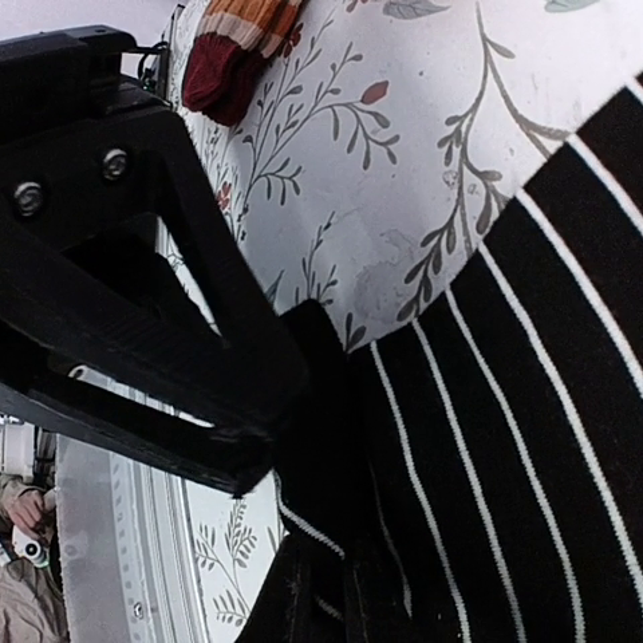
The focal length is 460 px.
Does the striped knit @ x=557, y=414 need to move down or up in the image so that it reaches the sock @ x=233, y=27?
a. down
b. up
b
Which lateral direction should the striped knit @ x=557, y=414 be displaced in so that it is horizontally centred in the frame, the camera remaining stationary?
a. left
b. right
a
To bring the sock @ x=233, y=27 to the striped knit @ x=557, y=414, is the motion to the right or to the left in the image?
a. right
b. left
a
